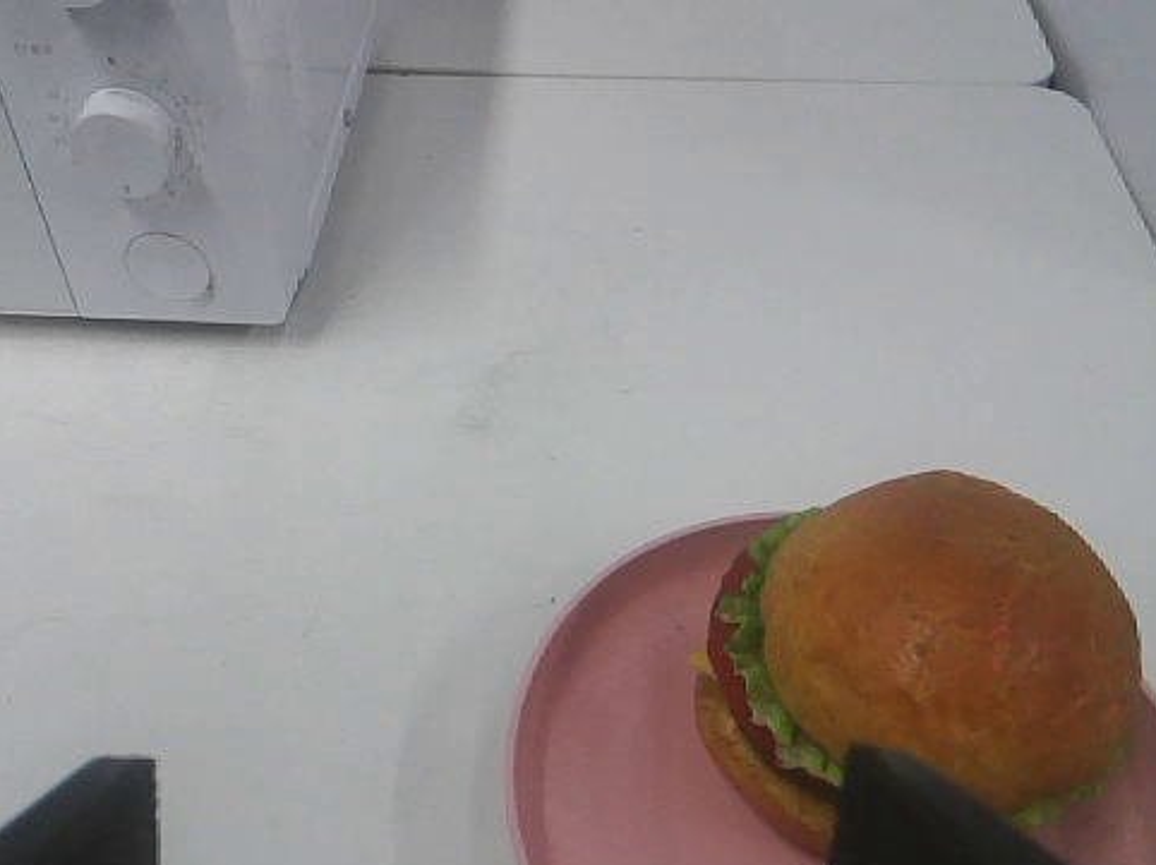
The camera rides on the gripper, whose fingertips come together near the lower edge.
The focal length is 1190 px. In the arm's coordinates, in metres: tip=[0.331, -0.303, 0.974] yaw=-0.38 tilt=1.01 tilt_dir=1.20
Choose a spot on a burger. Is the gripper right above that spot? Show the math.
Burger: at (926, 636)
Going straight down, the gripper lands: below the picture
Gap right in the picture ≈ 0.114 m
Gap up in the picture ≈ 0.116 m
Picture right, in the arm's axes = (cos(yaw), sin(yaw)) = (cos(-0.38), sin(-0.38)) = (0.929, -0.371)
Picture up, in the arm's axes = (-sin(yaw), cos(yaw)) = (0.371, 0.929)
Move = gap right × picture right + gap up × picture up = 0.114 × (0.929, -0.371) + 0.116 × (0.371, 0.929) = (0.149, 0.065) m
Goal = tip + move = (0.331, -0.303) + (0.149, 0.065) = (0.480, -0.238) m
Length of the move = √(0.149² + 0.065²) = 0.163 m
Lined up (within 0.02 m)? 0.163 ≥ 0.02, so no
